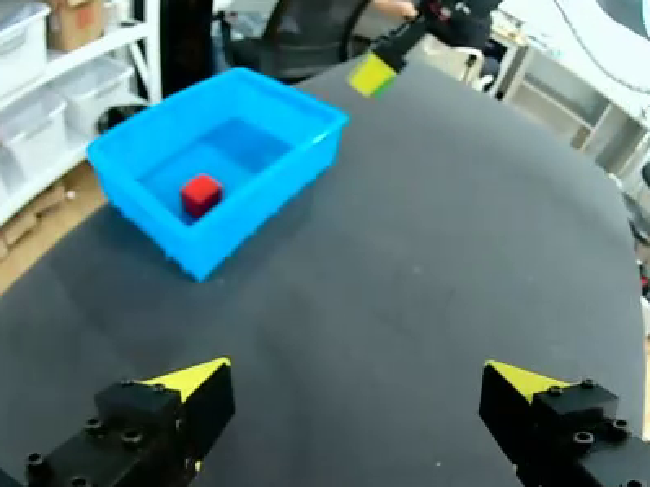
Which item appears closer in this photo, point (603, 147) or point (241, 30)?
point (241, 30)

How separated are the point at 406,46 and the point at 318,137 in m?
0.135

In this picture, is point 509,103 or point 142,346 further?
point 509,103

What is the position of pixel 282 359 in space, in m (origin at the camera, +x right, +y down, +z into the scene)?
(-0.034, 0.089, 0.255)

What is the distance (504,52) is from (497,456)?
2.428 metres

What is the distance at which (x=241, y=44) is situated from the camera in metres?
1.203

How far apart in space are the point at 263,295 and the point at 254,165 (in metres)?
0.167

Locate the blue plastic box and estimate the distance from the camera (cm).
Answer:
(153, 212), 23.4 cm

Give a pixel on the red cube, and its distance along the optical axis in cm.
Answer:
[201, 196], 30.2 cm

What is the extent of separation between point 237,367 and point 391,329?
0.134 metres

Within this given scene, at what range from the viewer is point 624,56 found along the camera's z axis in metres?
1.648

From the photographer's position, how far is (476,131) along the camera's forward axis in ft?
1.842

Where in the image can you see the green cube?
(383, 87)

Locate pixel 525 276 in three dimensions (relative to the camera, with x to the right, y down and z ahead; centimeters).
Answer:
(23.8, 4.0, 36.0)

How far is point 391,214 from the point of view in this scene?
1.246 ft

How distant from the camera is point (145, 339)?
0.788ft

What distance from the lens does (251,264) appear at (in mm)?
303

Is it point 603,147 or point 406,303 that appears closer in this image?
point 406,303

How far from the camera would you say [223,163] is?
0.376 m

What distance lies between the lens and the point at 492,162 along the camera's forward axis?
505mm
